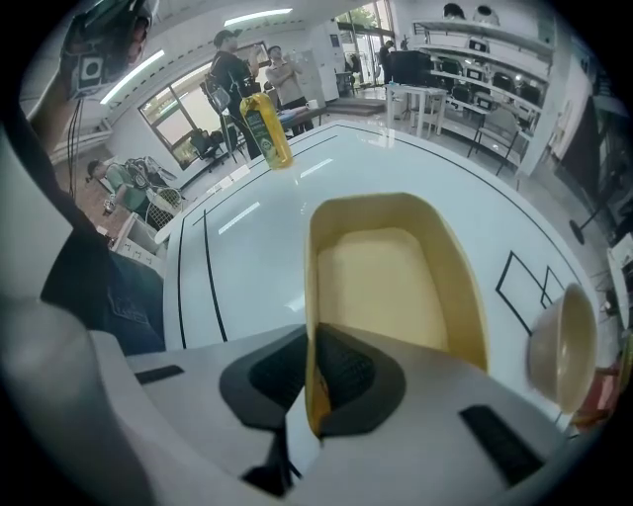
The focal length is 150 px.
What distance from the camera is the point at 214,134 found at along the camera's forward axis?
2807 mm

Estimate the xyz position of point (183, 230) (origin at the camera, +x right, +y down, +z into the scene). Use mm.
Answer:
(-309, -45, 280)

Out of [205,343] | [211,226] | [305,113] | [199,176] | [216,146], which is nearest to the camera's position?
[205,343]

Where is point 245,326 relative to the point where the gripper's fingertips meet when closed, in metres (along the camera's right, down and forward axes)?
(-0.067, 0.028, 0.033)

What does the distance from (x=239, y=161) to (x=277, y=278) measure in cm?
364.8

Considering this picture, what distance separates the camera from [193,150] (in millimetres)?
2959

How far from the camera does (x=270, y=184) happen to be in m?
0.269

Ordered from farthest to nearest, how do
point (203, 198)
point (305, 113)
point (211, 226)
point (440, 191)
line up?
point (305, 113)
point (203, 198)
point (211, 226)
point (440, 191)

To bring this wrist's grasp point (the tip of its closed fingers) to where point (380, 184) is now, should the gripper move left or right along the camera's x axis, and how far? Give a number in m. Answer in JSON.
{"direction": "right", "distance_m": 0.101}

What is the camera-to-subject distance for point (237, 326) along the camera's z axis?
0.462 feet

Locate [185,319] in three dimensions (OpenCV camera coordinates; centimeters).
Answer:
(-18.3, 9.9, 15.9)

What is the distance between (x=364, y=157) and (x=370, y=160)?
16 millimetres

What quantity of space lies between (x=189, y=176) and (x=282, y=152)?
189.06 inches

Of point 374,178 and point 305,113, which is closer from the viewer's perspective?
point 374,178

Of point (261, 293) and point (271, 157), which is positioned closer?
point (261, 293)

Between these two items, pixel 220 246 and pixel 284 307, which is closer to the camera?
pixel 284 307

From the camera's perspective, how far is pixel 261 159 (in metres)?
0.353

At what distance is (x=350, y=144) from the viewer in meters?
0.280

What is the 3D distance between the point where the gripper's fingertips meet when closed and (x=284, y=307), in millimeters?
43

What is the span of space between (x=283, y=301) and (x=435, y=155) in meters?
0.344

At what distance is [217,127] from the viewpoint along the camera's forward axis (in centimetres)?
294.3

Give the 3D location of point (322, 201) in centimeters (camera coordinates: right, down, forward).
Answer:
(1.0, -6.9, 20.6)

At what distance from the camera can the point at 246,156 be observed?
281.3cm

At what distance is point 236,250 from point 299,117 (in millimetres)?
1583

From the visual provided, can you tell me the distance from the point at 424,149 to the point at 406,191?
0.479ft

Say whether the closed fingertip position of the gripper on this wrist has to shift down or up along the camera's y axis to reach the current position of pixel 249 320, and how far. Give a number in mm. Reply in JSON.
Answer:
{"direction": "down", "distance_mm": 22}

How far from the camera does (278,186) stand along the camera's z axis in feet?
0.843
